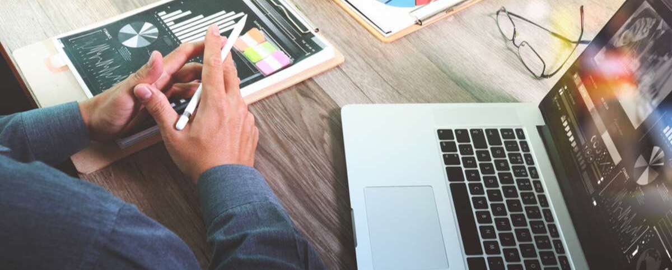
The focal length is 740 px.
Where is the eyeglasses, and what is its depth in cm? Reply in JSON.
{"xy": [527, 48], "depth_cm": 109.8}
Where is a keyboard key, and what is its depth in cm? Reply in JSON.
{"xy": [466, 219], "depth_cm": 88.1}
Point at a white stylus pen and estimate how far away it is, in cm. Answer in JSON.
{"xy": [200, 87], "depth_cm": 91.9}
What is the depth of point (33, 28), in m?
1.055
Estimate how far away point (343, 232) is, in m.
0.874
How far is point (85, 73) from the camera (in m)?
0.978
